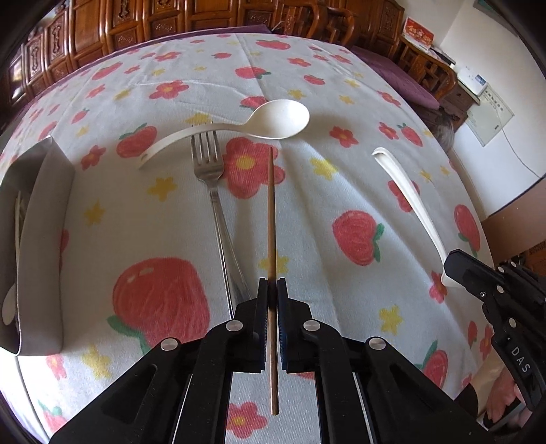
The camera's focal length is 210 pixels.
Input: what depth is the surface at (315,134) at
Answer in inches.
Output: about 8.4 inches
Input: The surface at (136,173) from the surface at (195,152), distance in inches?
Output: about 2.4 inches
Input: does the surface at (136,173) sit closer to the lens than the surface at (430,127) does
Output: yes
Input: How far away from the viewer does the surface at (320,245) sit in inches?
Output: about 6.3 inches
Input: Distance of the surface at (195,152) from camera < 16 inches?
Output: yes
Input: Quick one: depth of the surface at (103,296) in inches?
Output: about 4.5 inches
